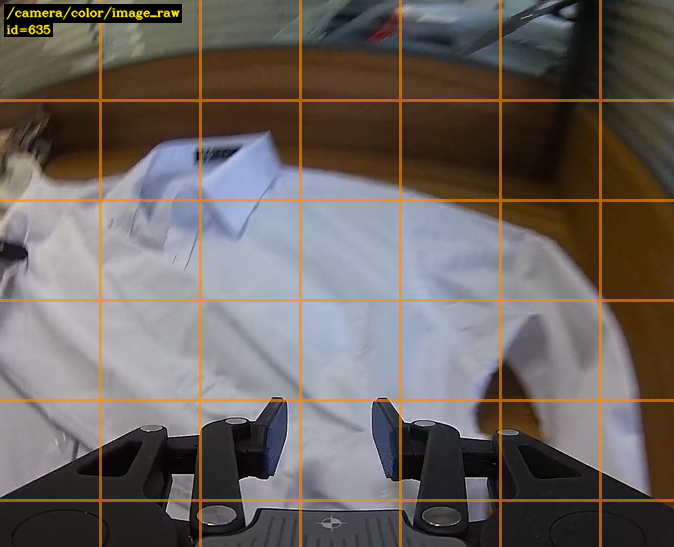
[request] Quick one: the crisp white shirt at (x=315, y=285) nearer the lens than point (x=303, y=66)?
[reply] Yes
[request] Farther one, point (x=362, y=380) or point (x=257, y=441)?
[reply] Point (x=362, y=380)
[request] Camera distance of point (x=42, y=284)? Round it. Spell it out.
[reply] Twenty-six centimetres
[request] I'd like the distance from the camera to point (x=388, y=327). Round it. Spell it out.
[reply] Twenty-three centimetres
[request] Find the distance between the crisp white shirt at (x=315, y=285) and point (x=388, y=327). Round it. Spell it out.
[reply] Six centimetres
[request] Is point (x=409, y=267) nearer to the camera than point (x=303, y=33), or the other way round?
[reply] Point (x=409, y=267)
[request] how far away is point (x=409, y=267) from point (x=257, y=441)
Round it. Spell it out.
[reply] Twenty centimetres
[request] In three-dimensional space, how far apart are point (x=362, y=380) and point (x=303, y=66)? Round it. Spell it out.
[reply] Thirty-nine centimetres
